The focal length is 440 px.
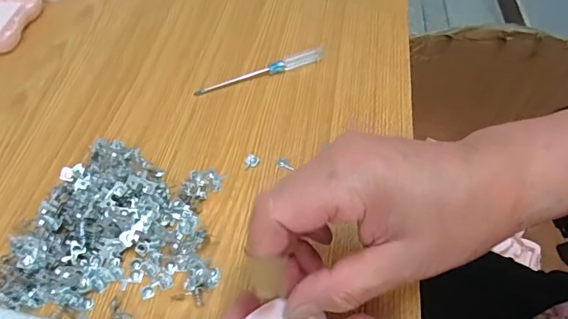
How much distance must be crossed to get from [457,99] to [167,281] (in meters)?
0.932

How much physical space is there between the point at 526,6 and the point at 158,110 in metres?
1.982

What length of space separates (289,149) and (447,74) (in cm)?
77.5

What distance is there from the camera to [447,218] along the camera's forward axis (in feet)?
0.623

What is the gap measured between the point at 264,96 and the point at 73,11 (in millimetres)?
254

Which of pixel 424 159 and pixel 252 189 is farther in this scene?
pixel 252 189

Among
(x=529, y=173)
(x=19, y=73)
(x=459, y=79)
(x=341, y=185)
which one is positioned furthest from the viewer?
(x=459, y=79)

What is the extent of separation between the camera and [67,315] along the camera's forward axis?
26.7cm

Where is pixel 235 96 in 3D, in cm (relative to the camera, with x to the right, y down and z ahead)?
(-4.2, -5.5, 38.0)

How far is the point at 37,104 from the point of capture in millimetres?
382

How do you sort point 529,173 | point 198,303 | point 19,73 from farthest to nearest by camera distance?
point 19,73 > point 198,303 > point 529,173

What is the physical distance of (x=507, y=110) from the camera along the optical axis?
1.044 meters

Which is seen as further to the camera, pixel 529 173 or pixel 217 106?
pixel 217 106

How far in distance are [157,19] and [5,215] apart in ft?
0.799

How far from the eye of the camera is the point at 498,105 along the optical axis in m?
1.039

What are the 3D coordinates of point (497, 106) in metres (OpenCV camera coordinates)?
(0.510, -0.126, 1.044)

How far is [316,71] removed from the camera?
40.4 centimetres

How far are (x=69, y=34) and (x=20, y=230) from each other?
232 mm

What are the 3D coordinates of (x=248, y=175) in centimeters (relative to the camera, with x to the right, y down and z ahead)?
(-2.6, 1.2, 32.9)

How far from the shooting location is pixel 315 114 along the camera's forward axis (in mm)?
370

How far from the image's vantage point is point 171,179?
1.088 ft

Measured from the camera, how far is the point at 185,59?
0.422m

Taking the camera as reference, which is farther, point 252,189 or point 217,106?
point 217,106
